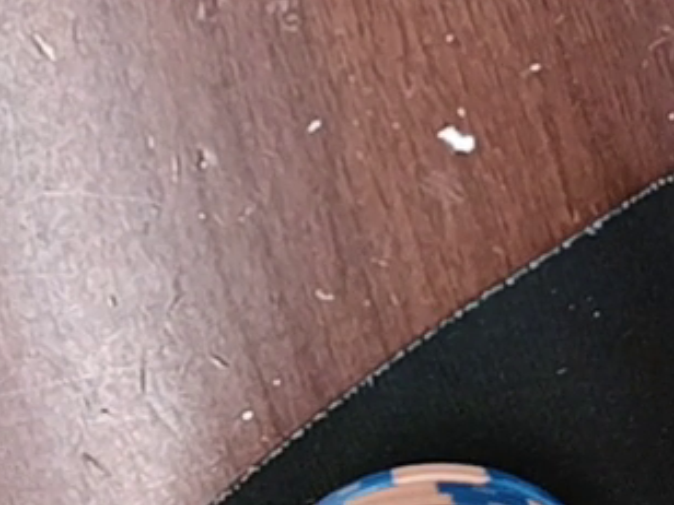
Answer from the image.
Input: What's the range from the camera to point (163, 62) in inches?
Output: about 4 inches
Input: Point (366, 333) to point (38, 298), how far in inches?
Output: about 2 inches
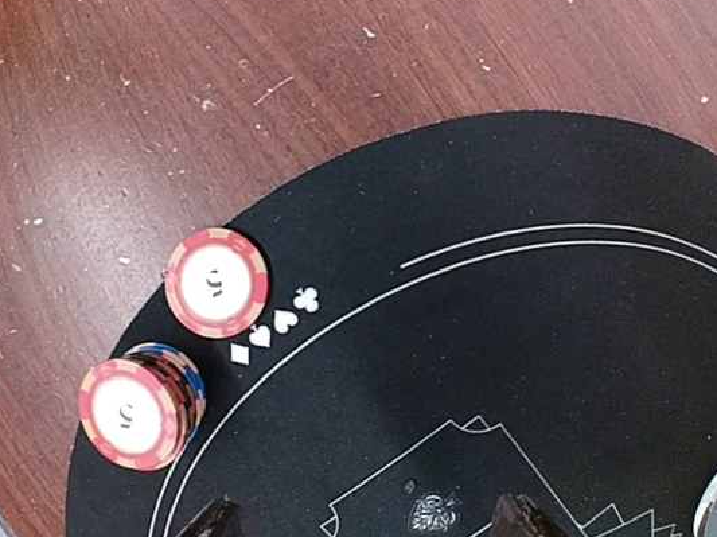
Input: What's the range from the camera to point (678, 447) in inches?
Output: about 6 inches
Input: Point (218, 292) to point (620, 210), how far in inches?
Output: about 6 inches
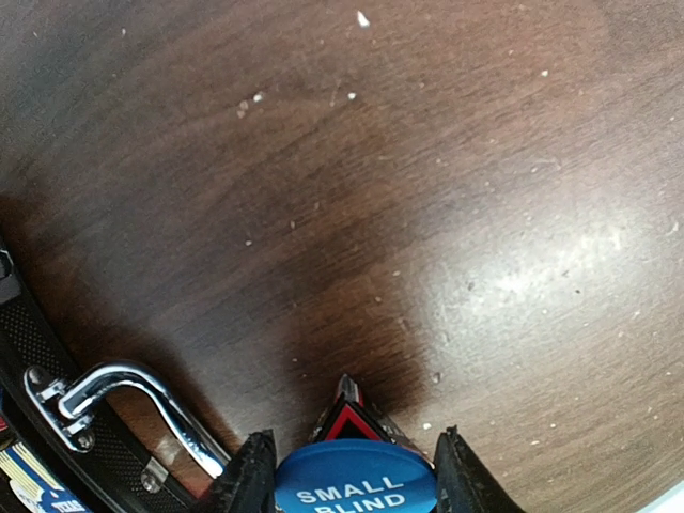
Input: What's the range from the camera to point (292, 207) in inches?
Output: about 4 inches
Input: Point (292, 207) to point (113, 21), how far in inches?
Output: about 3 inches
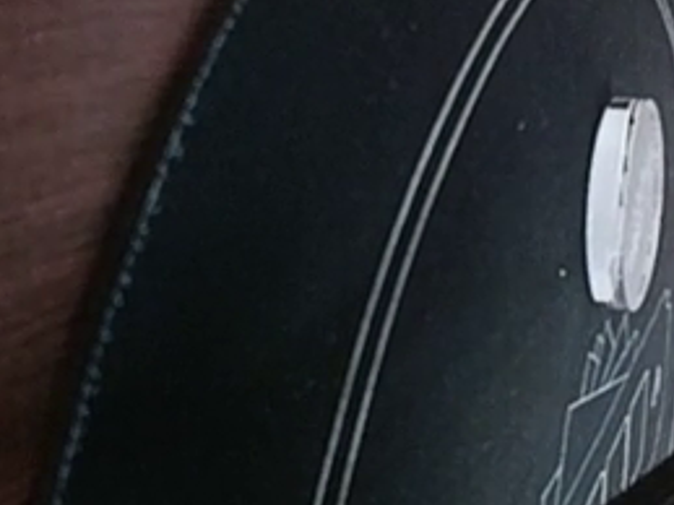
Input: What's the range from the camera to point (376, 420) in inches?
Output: about 5 inches
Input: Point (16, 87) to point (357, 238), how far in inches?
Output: about 2 inches
